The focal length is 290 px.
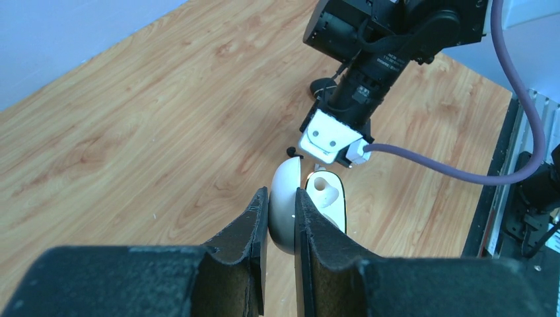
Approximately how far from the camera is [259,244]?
0.082 meters

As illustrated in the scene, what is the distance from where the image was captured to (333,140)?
0.953 ft

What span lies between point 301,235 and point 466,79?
2.393ft

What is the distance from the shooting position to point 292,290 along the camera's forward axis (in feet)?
1.263

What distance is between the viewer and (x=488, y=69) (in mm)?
693

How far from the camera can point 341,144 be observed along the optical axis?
29.2 centimetres

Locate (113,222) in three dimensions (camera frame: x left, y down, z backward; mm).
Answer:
(233, 84, -385)

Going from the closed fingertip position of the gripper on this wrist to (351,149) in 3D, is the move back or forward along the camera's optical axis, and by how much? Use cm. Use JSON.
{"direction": "forward", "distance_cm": 13.2}

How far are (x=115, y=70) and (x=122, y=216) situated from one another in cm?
26.9

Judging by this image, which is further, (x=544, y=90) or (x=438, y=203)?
(x=544, y=90)

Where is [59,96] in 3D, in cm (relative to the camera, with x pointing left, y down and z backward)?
(36.6, -10.5, -45.8)

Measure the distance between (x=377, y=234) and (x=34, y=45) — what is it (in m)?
0.588

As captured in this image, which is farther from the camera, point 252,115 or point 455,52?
point 455,52

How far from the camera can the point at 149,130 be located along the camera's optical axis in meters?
0.457

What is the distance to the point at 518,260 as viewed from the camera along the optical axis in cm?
44.9

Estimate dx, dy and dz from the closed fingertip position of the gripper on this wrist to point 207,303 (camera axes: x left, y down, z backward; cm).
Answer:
(0.9, 0.1, 11.2)

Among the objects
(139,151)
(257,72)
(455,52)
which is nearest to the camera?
(139,151)

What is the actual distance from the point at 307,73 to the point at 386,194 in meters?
0.282

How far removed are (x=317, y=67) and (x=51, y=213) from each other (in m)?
0.507

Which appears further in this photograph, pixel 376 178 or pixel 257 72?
pixel 257 72

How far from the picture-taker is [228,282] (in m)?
0.047

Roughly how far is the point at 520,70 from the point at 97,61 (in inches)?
35.53

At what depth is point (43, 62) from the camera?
0.440 meters

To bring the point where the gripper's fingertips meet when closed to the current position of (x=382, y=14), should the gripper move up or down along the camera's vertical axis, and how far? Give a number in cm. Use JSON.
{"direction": "up", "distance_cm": 16.1}

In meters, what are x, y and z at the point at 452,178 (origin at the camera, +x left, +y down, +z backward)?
(-0.303, 0.032, -0.514)

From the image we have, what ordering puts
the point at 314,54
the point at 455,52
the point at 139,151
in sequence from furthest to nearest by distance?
the point at 455,52 → the point at 314,54 → the point at 139,151

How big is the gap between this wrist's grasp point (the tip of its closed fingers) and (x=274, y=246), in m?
0.278
